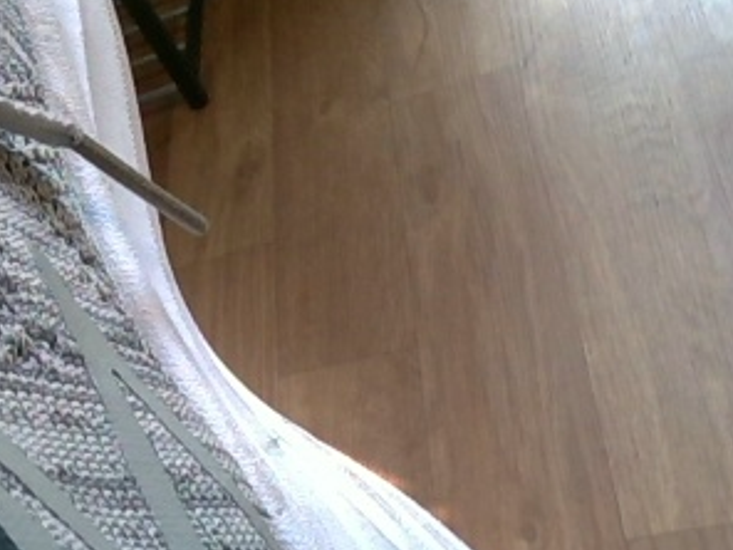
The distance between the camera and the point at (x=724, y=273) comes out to 65 centimeters.
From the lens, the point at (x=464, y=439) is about 63 centimeters away.
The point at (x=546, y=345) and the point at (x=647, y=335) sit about 6 centimeters from each other.
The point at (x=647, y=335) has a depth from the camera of 64 centimeters.
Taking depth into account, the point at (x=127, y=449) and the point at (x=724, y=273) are 61 centimeters apart.
